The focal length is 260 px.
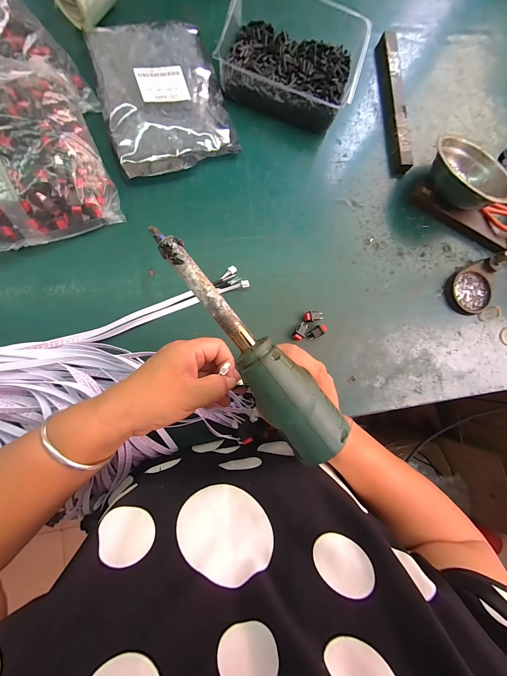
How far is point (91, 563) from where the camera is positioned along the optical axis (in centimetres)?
16.6

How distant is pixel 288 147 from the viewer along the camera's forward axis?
0.377 m

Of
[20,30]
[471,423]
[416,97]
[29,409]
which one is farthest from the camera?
[471,423]

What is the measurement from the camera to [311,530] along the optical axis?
7.80 inches

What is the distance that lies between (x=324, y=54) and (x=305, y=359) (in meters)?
0.446

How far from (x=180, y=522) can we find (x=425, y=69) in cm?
69.3

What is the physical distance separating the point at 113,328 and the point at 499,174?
571mm

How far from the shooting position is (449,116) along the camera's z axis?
0.416 m

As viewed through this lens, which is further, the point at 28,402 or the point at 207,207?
the point at 207,207

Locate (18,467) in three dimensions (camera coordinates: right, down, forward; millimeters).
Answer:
(-169, 93, 190)

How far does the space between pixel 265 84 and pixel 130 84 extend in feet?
0.573

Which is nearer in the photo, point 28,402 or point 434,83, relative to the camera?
point 28,402

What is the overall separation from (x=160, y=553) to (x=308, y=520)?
0.354 ft

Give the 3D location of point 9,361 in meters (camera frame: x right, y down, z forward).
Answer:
(-0.242, 0.023, 0.261)

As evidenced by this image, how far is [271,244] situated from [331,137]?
0.189 meters

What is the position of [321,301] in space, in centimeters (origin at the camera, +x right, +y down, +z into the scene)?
(9.5, -5.1, 36.5)

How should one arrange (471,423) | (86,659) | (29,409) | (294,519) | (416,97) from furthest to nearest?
(471,423) → (416,97) → (29,409) → (294,519) → (86,659)

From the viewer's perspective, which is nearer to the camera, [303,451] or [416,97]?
[303,451]

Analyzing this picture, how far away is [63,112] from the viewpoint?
0.285 meters

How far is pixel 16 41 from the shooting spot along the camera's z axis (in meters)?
0.306

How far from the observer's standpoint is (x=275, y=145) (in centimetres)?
37.5

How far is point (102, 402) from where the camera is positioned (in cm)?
20.3

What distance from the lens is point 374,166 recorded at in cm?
39.7
